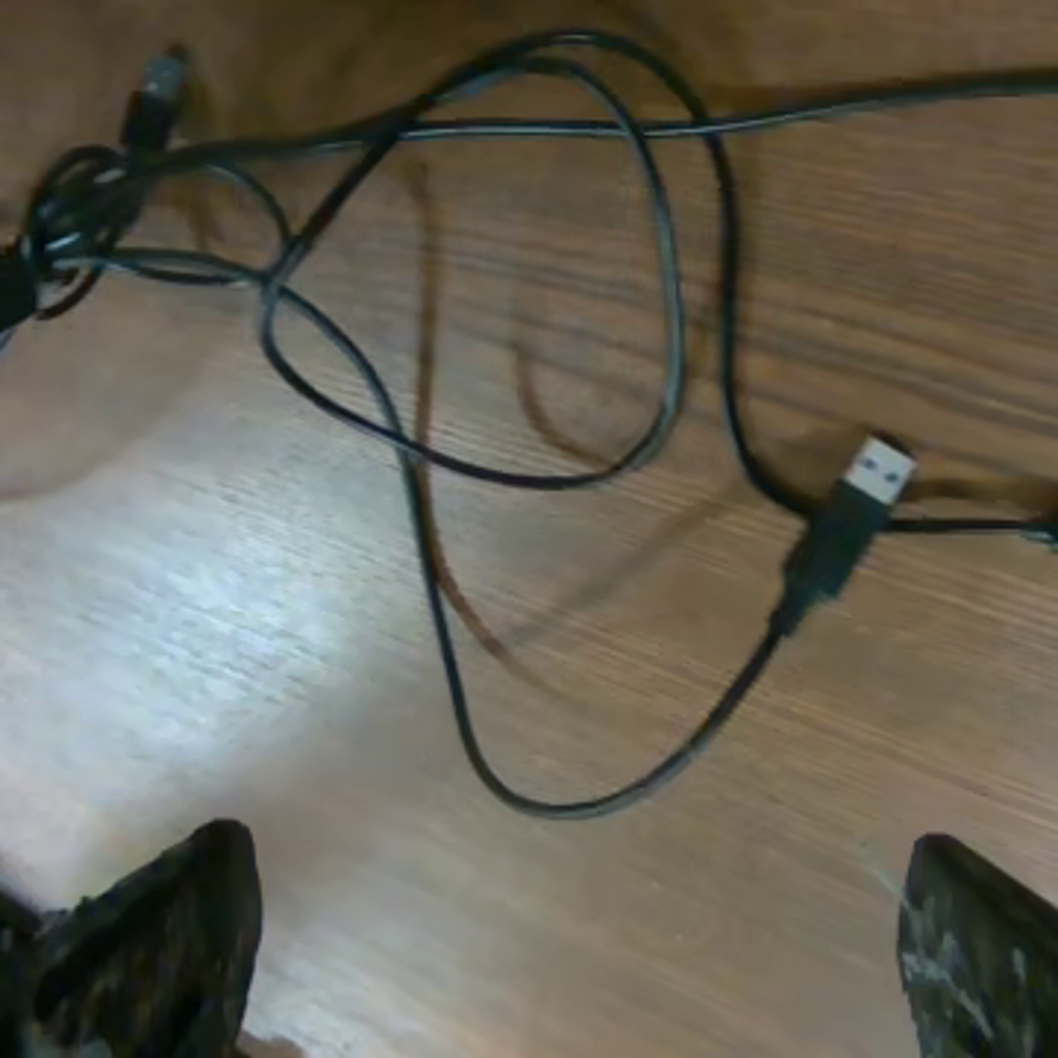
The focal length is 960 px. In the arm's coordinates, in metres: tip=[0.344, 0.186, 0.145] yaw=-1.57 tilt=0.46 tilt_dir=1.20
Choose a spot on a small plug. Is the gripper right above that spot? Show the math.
Small plug: pixel (847, 524)
Going straight down, the gripper lands at: (850, 532)
Gap right in the picture ≈ -0.001 m
Gap up in the picture ≈ 0.002 m
Picture right, in the arm's axes = (cos(yaw), sin(yaw)) = (cos(-1.57), sin(-1.57)) = (0.001, -1.000)
Picture up, in the arm's axes = (-sin(yaw), cos(yaw)) = (1.000, 0.001)
Move = gap right × picture right + gap up × picture up = -0.001 × (0.001, -1.000) + 0.002 × (1.000, 0.001) = (0.002, 0.001) m
Target = tip + move = (0.344, 0.186) + (0.002, 0.001) = (0.346, 0.187) m
Length of the move = √(0.002² + 0.001²) = 0.002 m
Lined up (within 0.02 m)? 0.002 < 0.02, so yes
